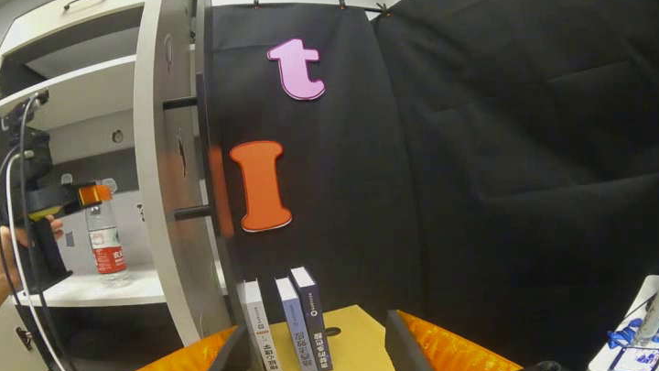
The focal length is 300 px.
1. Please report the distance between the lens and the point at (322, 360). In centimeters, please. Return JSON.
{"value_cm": 55.2}
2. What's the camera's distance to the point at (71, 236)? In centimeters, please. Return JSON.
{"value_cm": 55.5}
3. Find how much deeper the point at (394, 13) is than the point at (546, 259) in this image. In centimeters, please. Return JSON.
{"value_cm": 37.8}
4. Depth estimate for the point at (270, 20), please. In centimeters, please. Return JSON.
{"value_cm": 94.9}
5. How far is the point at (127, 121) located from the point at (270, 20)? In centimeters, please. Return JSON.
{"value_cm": 69.1}
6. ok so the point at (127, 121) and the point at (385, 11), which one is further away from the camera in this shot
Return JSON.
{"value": "point at (385, 11)"}
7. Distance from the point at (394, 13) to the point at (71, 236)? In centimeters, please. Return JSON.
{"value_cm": 149.6}
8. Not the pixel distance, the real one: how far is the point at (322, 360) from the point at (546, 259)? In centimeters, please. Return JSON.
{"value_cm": 70.9}
